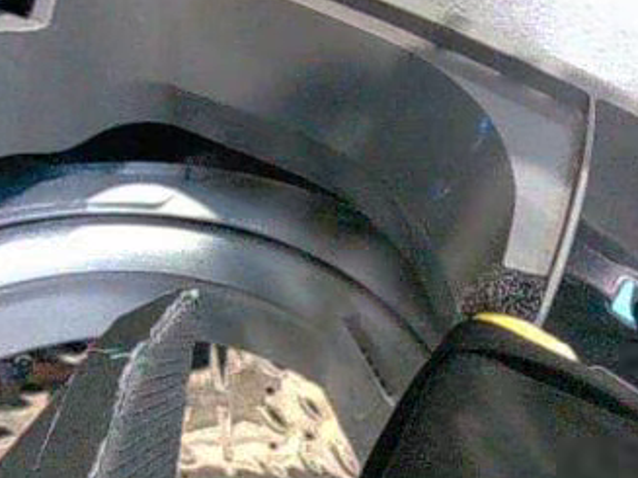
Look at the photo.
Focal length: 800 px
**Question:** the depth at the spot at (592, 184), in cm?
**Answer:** 29.5 centimeters.

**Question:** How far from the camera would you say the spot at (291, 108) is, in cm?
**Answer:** 36.4 centimeters.

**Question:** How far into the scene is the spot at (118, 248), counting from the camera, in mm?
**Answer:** 428 millimeters.

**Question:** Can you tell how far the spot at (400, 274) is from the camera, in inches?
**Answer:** 15.2 inches.

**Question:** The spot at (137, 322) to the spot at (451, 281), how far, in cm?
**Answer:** 20.6 centimeters.

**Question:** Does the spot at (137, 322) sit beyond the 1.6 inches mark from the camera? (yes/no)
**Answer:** Yes.

